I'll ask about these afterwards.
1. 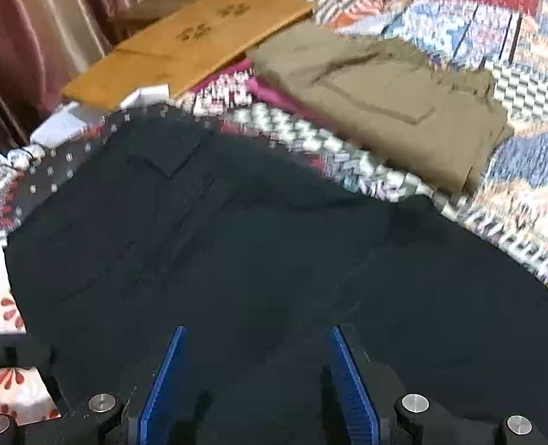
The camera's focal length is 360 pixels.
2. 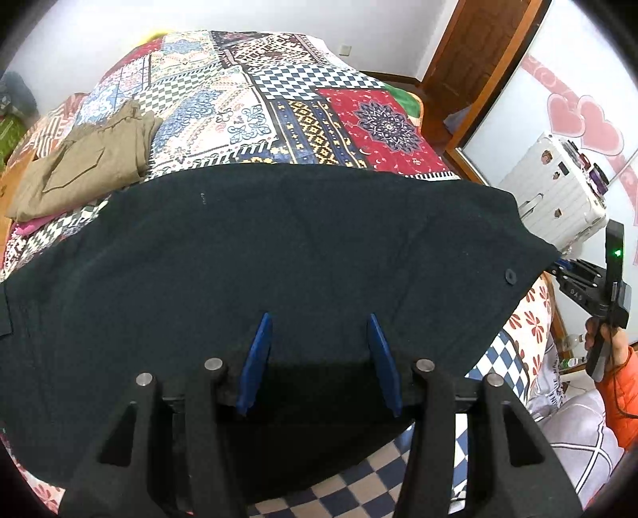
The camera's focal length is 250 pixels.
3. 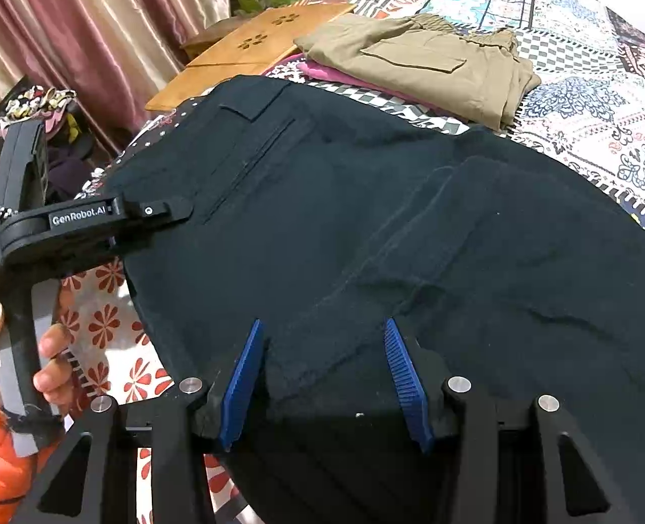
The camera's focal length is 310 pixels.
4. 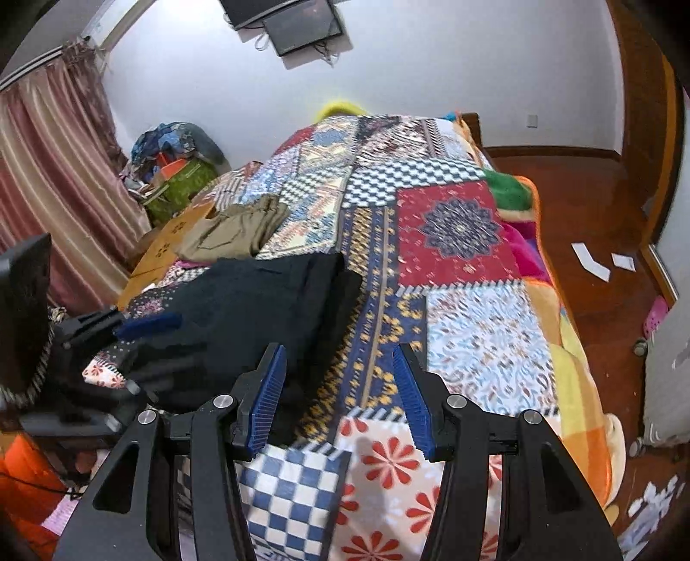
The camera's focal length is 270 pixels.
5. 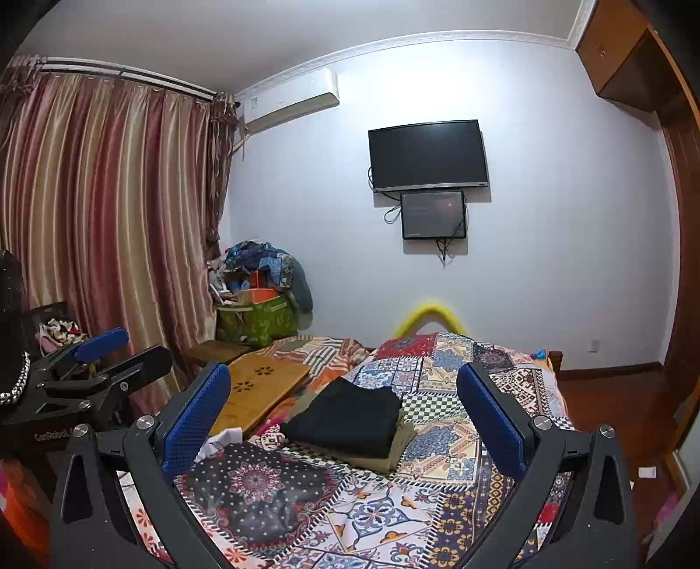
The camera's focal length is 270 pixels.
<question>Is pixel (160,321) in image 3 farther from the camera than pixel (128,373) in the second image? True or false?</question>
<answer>true</answer>
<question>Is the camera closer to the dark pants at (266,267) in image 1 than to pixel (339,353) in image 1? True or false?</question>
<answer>false</answer>
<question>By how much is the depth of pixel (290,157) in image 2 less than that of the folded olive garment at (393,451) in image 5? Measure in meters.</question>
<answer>0.238 m</answer>
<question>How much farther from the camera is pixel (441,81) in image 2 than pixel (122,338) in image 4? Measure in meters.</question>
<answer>1.383 m</answer>
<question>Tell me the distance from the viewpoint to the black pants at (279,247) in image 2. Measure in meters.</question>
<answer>about 0.155 m</answer>
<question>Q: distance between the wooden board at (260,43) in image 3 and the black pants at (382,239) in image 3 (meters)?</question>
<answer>about 0.669 m</answer>
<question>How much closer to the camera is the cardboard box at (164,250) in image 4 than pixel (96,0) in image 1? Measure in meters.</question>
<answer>0.392 m</answer>
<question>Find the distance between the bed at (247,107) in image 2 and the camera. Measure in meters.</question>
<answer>about 0.256 m</answer>
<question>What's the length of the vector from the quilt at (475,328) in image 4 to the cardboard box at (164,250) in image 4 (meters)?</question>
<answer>about 0.991 m</answer>
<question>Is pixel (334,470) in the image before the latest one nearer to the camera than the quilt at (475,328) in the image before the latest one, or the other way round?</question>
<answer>pixel (334,470) in the image before the latest one</answer>
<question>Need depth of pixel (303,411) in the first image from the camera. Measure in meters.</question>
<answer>about 0.147 m</answer>
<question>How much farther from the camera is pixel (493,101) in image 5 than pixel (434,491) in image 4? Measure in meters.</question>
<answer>1.082 m</answer>
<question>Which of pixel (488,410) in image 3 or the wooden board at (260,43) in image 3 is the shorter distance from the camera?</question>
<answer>pixel (488,410) in image 3</answer>
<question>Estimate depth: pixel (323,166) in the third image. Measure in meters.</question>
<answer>about 0.189 m</answer>
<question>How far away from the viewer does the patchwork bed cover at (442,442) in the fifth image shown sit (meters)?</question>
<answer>about 0.486 m</answer>
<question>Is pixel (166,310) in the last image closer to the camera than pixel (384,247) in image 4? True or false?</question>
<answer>false</answer>
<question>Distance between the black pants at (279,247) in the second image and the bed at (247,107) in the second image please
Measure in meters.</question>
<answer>about 0.216 m</answer>
